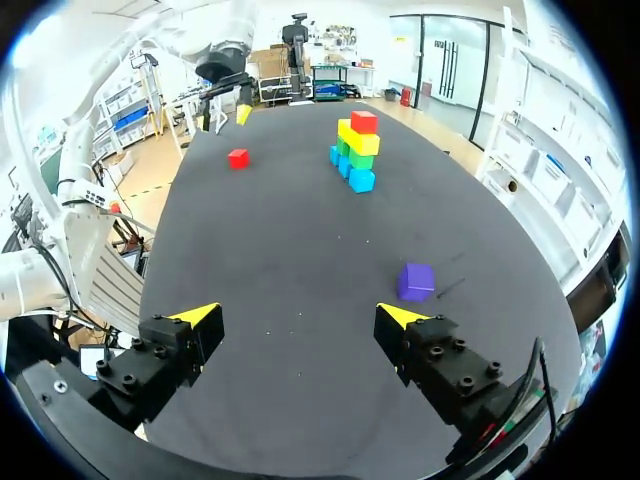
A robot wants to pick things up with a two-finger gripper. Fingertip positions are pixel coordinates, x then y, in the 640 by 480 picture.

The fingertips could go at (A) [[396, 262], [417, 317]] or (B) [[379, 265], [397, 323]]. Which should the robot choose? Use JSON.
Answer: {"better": "A", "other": "slips"}

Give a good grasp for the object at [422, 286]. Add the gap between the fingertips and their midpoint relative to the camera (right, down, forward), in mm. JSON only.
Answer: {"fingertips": [[405, 260], [417, 317]], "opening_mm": 72, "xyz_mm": [114, 59, 205]}

